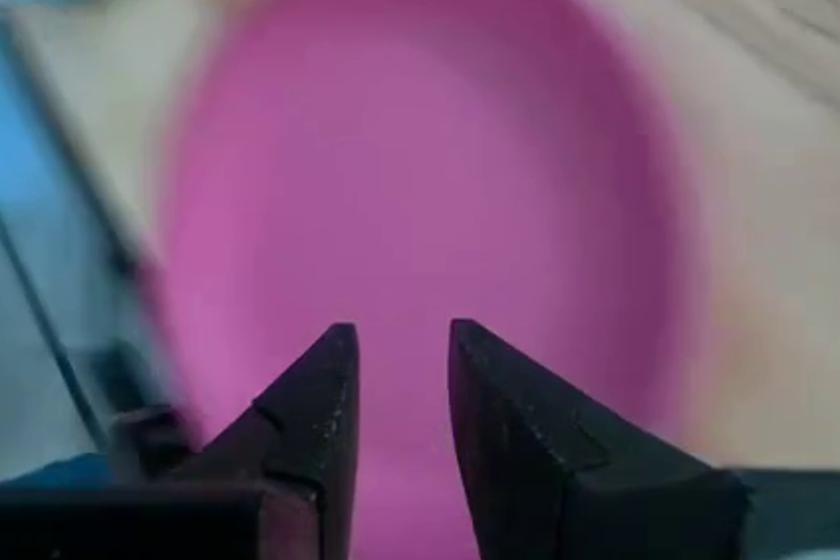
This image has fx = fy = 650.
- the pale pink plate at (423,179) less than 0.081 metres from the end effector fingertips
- no
